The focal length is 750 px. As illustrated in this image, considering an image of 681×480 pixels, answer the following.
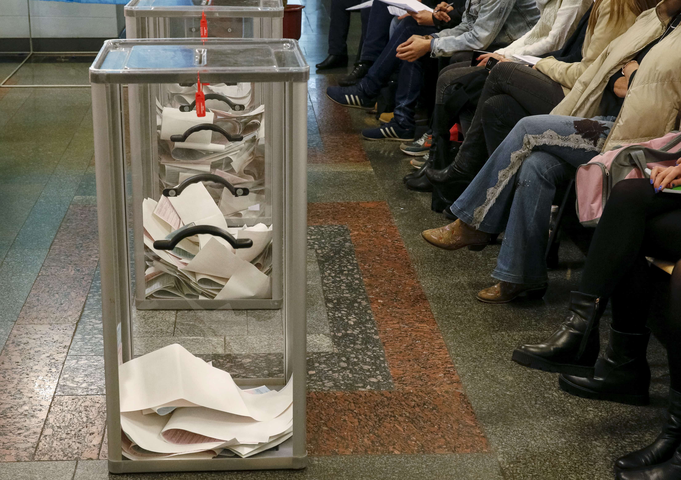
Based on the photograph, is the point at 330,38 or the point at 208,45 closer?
the point at 208,45

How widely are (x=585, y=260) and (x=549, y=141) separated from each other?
43cm

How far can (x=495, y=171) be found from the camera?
2680 millimetres

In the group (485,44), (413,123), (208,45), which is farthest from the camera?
(413,123)

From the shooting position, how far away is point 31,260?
2861 millimetres

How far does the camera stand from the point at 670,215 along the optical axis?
201 cm

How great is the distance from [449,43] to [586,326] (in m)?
2.21

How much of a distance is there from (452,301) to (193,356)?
1.14m

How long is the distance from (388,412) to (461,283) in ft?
2.87

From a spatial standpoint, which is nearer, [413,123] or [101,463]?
[101,463]

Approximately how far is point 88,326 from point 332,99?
3245 mm

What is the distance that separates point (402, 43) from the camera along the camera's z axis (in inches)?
169

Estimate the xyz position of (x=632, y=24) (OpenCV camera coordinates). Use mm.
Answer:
(1073, -792, 2748)

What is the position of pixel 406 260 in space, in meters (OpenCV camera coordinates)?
(0.26, 0.08, 2.98)

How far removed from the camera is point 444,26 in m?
4.20

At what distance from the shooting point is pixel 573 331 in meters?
2.08

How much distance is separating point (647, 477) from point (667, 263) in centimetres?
58

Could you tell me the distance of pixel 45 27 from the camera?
605 centimetres

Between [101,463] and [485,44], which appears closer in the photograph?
[101,463]

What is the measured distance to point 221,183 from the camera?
6.51ft

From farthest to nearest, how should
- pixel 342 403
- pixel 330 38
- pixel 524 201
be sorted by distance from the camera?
pixel 330 38
pixel 524 201
pixel 342 403

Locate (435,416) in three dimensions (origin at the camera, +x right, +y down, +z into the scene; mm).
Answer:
(259, 482, 2043)

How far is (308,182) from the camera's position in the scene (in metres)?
3.81
